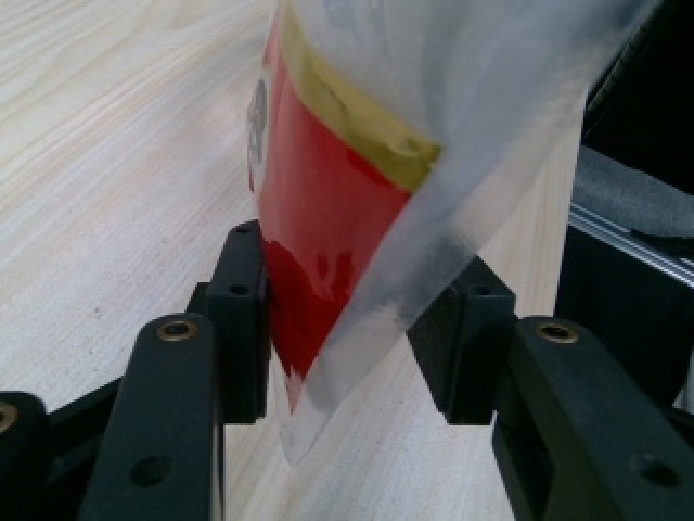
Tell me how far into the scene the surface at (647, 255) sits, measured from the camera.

1.267 meters

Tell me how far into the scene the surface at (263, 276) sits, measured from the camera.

0.090 meters

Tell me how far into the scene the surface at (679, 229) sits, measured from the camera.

1.394 meters

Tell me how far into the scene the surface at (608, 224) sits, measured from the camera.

1.312 meters

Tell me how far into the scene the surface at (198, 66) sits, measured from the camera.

0.251 meters

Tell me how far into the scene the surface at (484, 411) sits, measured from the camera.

0.088 meters

